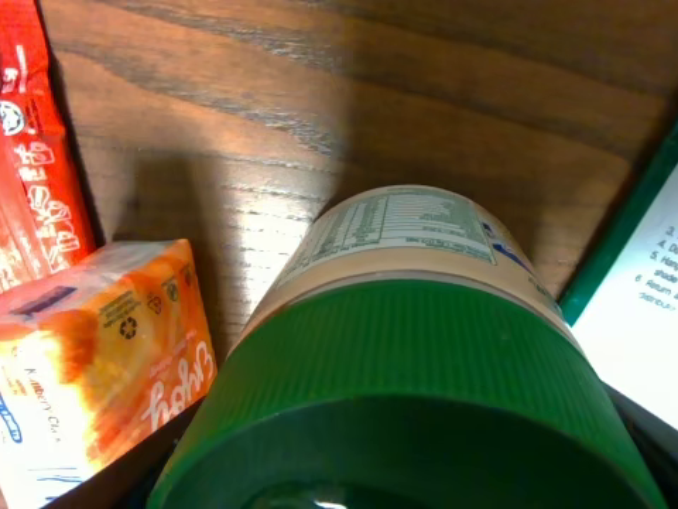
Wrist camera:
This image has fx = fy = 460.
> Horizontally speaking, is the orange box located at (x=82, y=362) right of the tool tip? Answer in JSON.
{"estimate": false}
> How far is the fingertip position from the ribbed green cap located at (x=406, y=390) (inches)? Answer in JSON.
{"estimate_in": 1.8}
